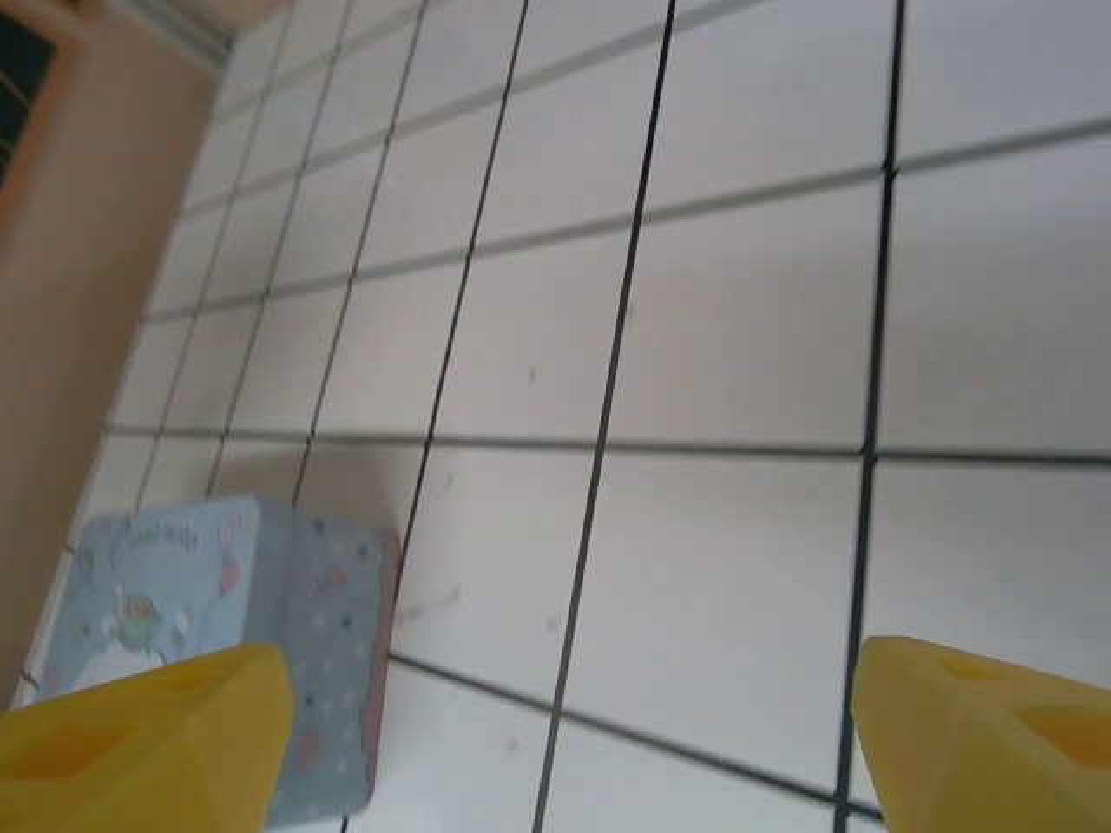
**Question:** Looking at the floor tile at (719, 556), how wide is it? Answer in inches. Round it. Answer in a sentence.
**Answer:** It measures about 4 inches.

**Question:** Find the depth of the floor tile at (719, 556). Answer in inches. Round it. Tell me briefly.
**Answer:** Looks like 9 inches.

